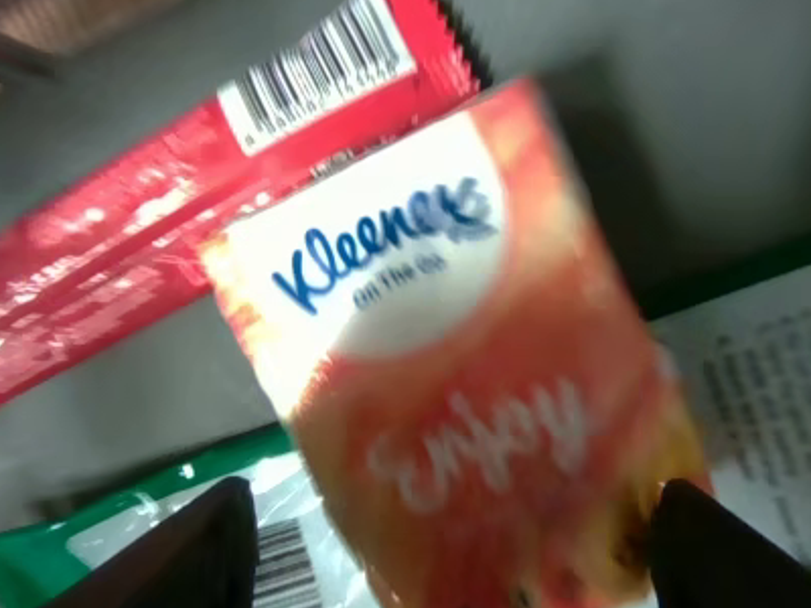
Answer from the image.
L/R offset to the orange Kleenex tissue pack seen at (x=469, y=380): Right 4 millimeters
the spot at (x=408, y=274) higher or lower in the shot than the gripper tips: Higher
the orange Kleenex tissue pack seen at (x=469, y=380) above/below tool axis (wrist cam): Up 22 millimeters
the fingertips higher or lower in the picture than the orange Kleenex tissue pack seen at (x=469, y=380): Lower
